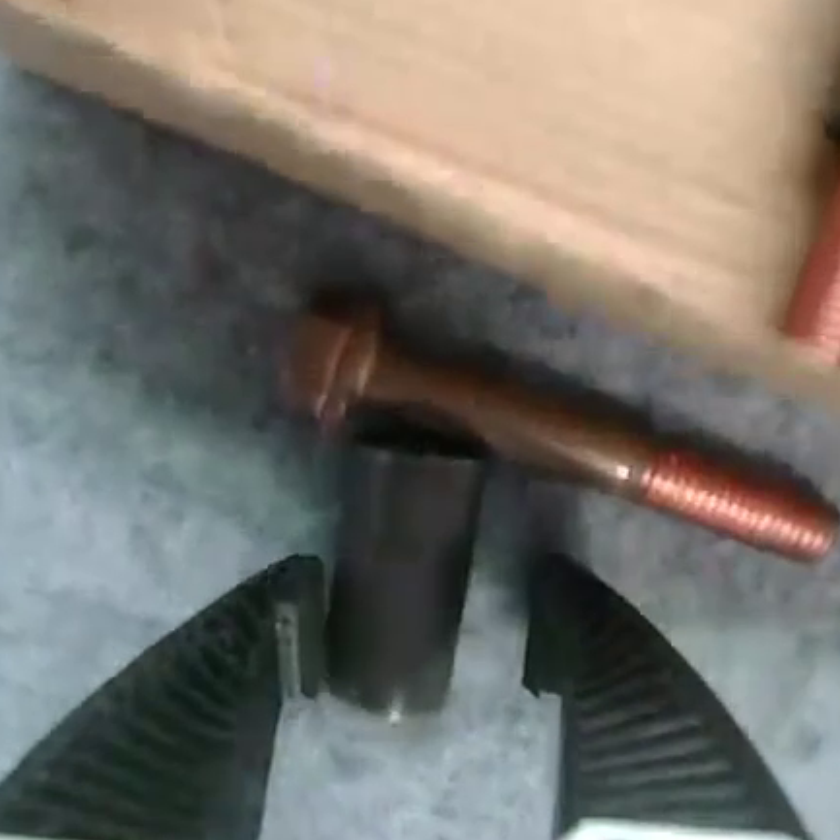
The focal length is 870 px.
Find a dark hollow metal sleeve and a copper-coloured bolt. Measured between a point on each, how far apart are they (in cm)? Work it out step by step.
Dark hollow metal sleeve: at (412, 485), depth ≈ 11.0 cm
Copper-coloured bolt: at (342, 365), depth ≈ 11.3 cm
Offset in the image plane ≈ 1.8 cm
Depth offset = 11.3 - 11.0 = 0.3 cm
Total distance = √(offset in the image plane² + depth offset²) = √(1.8² + 0.3²) = 1.8 cm
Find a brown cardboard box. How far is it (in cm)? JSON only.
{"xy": [598, 127], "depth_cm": 11.8}
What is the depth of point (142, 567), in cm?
13.1
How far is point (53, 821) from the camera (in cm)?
7.8
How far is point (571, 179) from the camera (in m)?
0.119
